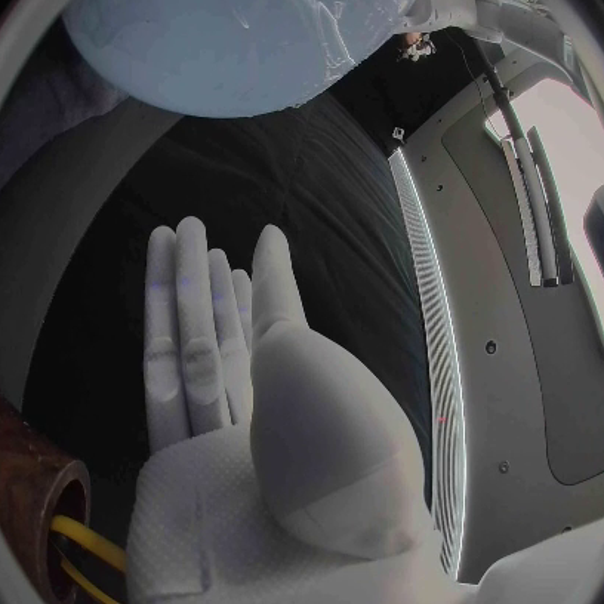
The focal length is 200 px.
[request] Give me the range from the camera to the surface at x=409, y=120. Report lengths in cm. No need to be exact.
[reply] 194 centimeters
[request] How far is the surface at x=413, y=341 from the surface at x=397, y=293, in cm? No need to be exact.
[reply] 29 centimeters
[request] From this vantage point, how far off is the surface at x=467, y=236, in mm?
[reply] 1271 millimeters
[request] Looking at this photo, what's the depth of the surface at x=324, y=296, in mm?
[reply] 822 millimeters
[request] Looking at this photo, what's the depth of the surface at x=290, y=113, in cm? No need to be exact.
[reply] 112 centimeters
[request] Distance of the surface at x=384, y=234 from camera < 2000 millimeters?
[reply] Yes
